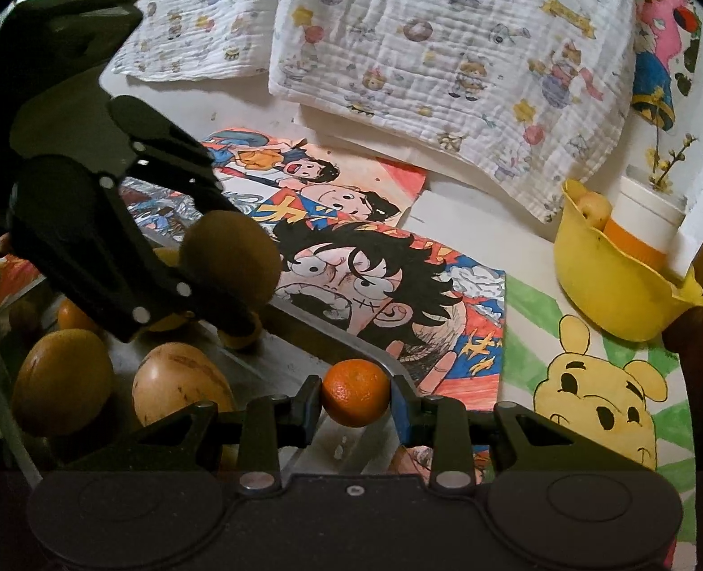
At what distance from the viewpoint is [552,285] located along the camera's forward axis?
0.33 m

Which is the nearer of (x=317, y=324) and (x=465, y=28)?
(x=317, y=324)

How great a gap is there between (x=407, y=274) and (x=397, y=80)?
264 millimetres

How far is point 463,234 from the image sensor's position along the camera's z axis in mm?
384

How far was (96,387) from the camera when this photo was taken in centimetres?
13.1

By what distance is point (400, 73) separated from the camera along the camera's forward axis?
36.3cm

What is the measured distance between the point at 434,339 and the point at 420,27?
0.37 meters

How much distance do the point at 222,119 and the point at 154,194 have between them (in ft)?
0.94

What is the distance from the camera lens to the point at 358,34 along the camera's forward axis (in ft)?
1.13

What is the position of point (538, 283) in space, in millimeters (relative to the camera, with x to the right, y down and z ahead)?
(205, -4, 330)

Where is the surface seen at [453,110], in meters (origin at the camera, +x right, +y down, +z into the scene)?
(0.126, -0.222, 0.367)

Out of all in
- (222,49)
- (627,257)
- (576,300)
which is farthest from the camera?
(222,49)

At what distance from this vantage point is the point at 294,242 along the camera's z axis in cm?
31.3

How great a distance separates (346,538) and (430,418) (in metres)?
0.06

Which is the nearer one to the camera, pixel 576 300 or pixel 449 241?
pixel 576 300

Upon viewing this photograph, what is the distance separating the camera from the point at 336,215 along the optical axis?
35.9 centimetres

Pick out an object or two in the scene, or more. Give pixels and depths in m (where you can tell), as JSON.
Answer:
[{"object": "pale fruit", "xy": [594, 209], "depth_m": 0.292}, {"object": "yellow bowl", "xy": [621, 286], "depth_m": 0.231}, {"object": "white-and-orange cup", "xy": [644, 223]}, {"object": "printed white cloth", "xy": [442, 75], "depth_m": 0.347}]

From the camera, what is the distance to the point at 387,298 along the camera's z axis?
0.27 metres
